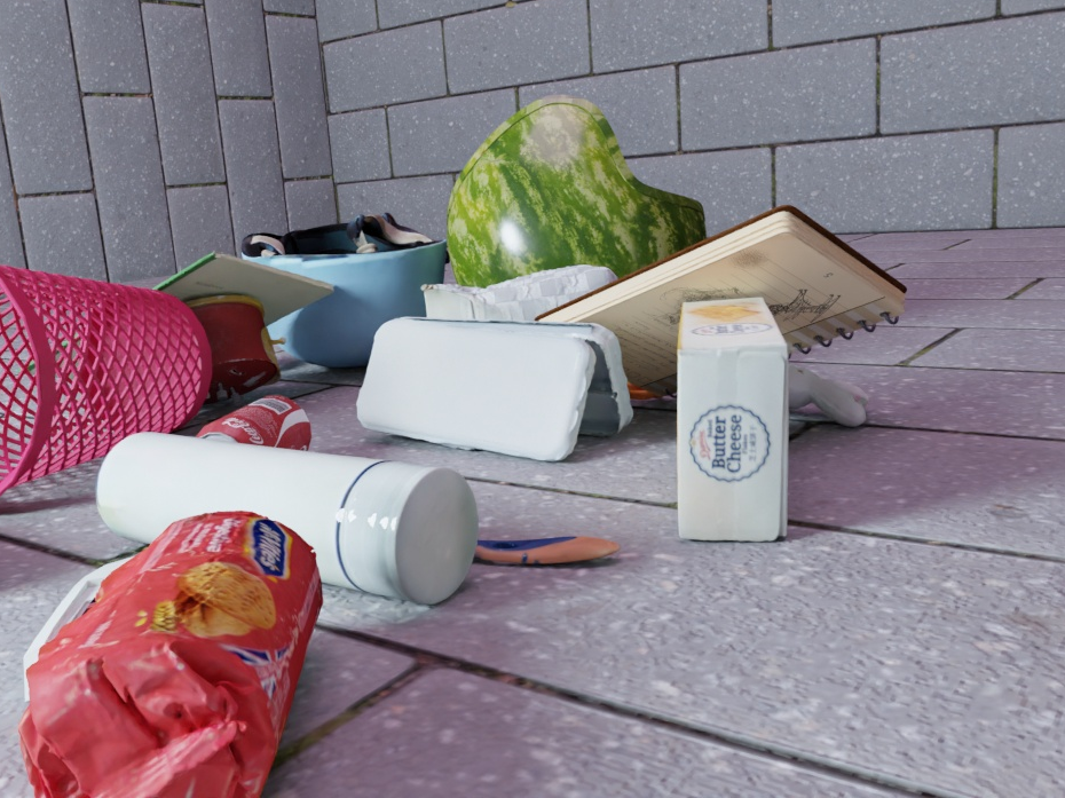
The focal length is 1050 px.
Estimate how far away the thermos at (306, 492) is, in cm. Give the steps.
Edges: (96, 479), (474, 544)
Actual size across the line of sight ≈ 20.4 cm
Size in pixels = sqrt((474 - 96)^2 + (544 - 479)^2) = 384 px
Depth = focal length * actual size / size in pixels = 1050 * 20.4 / 384 = 55.8 cm
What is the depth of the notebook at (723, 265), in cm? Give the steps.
Edges: (539, 318), (905, 288)
Actual size across the line of sight ≈ 27.1 cm
Size in pixels = sqrt((905 - 539)^2 + (318 - 288)^2) = 367 px
Depth = focal length * actual size / size in pixels = 1050 * 27.1 / 367 = 77.5 cm
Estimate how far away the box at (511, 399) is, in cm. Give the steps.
Edges: (359, 390), (631, 401)
Actual size across the line of sight ≈ 20.4 cm
Size in pixels = sqrt((631 - 359)^2 + (401 - 390)^2) = 272 px
Depth = focal length * actual size / size in pixels = 1050 * 20.4 / 272 = 78.8 cm
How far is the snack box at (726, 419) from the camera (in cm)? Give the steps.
Edges: (732, 299), (732, 541)
Actual size across the line of sight ≈ 14.6 cm
Size in pixels = 541 - 299 = 242 px
Depth = focal length * actual size / size in pixels = 1050 * 14.6 / 242 = 63.3 cm
